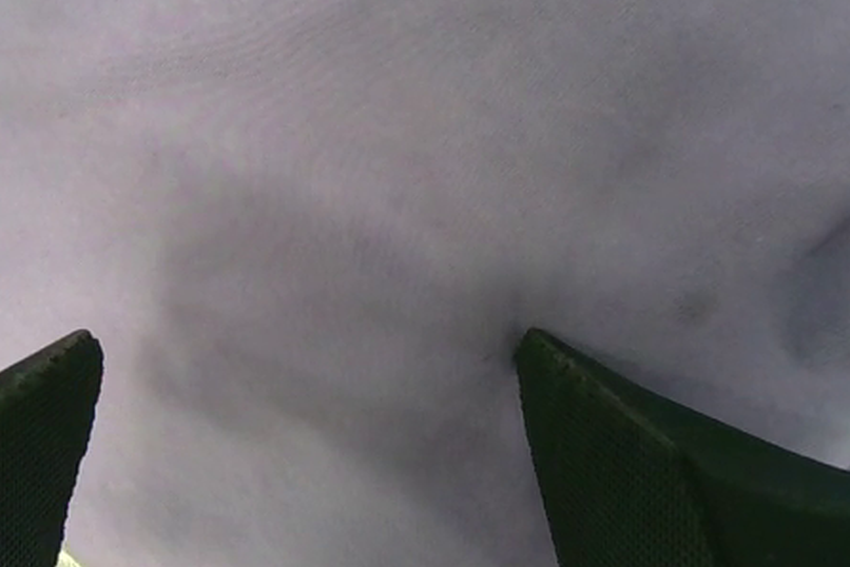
> Is 20 millimetres more than the distance from the fingertips to the cloth at (307, 92)?
[a] Yes
[b] No
[b] No
